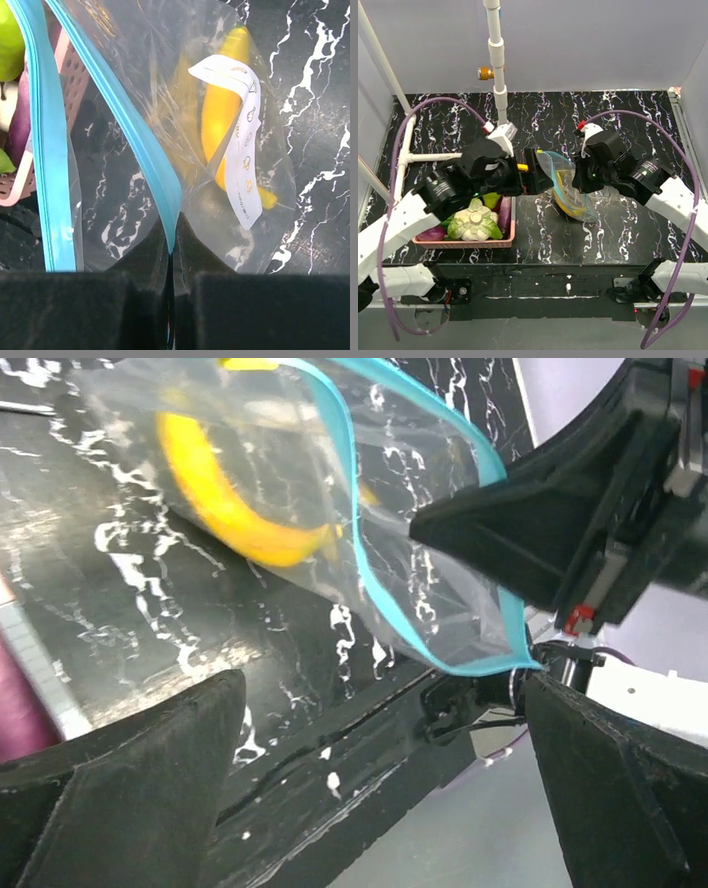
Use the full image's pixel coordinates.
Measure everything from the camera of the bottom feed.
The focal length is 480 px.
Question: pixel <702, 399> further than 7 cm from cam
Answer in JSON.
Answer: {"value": true}

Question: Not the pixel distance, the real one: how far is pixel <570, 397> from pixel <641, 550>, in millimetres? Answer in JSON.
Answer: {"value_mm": 578}

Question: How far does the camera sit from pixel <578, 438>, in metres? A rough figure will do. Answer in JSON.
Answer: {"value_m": 0.17}

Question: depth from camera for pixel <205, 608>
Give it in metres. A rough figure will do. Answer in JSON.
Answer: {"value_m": 0.39}

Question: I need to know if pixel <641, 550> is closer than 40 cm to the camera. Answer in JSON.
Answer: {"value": true}

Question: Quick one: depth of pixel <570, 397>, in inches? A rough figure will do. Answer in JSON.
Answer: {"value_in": 25}

